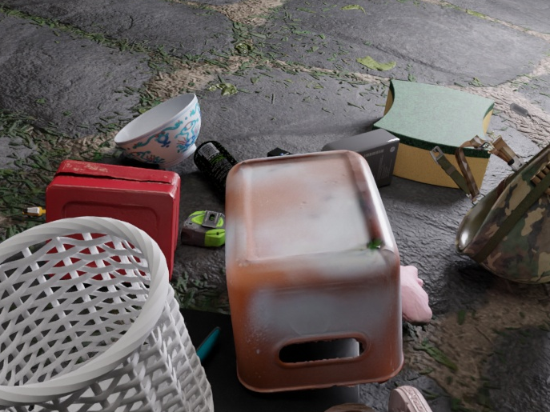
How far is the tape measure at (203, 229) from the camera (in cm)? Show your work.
Opposite edges: (181, 229), (224, 229)
True size across the view ≈ 6.0 cm
Apparent size = 224 - 181 = 43 px
Focal length ≈ 730 px
Depth = focal length * true size / apparent size = 730 * 6.0 / 43 = 101.9 cm
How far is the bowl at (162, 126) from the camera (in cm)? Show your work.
Opposite edges: (116, 146), (198, 99)
True size across the view ≈ 14.7 cm
Apparent size = sqrt((198 - 116)^2 + (146 - 99)^2) = 95 px
Depth = focal length * true size / apparent size = 730 * 14.7 / 95 = 113.0 cm
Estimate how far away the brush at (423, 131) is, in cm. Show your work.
Opposite edges: (373, 124), (489, 124)
True size across the view ≈ 20.4 cm
Apparent size = 489 - 373 = 116 px
Depth = focal length * true size / apparent size = 730 * 20.4 / 116 = 128.4 cm
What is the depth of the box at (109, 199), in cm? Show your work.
Opposite edges: (45, 217), (179, 217)
True size across the view ≈ 16.6 cm
Apparent size = 179 - 45 = 134 px
Depth = focal length * true size / apparent size = 730 * 16.6 / 134 = 90.4 cm
